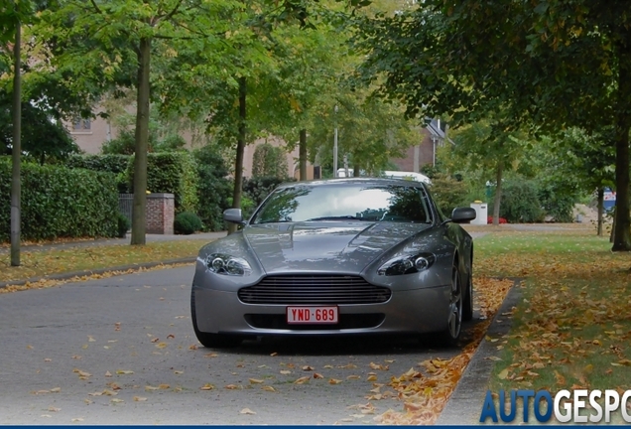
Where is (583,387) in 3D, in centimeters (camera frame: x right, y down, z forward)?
(161, 104, 680)

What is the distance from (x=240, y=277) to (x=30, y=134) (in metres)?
25.2

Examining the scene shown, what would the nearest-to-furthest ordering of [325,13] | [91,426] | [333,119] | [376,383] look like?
[91,426], [376,383], [325,13], [333,119]

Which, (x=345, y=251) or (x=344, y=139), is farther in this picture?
(x=344, y=139)

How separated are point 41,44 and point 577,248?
14465mm

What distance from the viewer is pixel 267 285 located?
30.4ft

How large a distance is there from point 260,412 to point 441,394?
117 cm

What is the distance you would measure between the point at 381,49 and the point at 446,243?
377 inches

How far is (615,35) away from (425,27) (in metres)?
4.00

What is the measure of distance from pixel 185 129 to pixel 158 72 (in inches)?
1577

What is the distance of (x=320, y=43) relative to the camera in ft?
98.6

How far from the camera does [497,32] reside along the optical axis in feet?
45.0

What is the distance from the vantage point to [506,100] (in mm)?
18406

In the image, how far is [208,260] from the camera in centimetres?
970

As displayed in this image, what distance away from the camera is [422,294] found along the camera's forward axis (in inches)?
366

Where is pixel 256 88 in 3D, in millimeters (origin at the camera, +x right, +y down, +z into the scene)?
(-1738, -3694, 33312)

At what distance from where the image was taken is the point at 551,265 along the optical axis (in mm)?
21516

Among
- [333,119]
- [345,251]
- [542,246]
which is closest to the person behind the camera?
[345,251]

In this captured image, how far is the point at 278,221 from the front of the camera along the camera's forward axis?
35.8 ft

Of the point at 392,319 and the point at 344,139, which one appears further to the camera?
the point at 344,139

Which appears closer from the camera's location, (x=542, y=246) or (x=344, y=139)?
(x=542, y=246)

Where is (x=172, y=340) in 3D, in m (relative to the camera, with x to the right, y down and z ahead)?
(-1.34, 1.17, 10.58)

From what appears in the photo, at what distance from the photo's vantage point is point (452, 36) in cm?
1420
